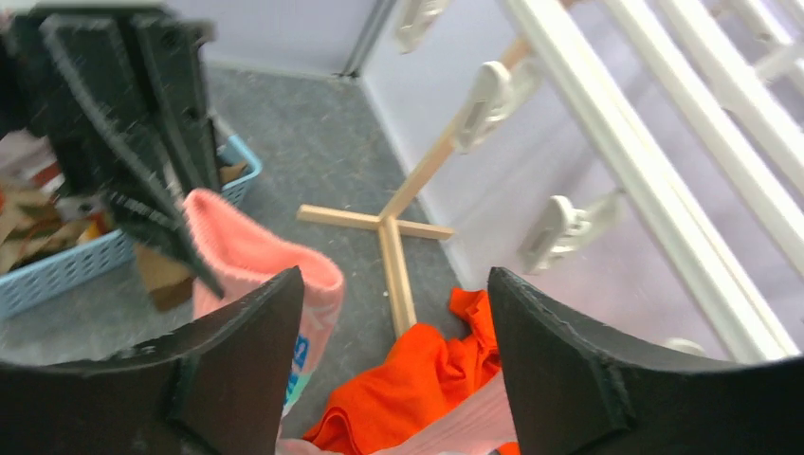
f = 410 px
**Question:** Lateral offset direction of the blue basket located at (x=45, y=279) relative to the TCP: left or right?
**Answer:** left

**Question:** How much does the wrist need to advance for the fingertips to be even with the orange garment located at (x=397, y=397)?
**Answer:** 0.066 m

**Question:** If I'm looking through this camera, how far away is the blue basket?
**Answer:** 0.367 m

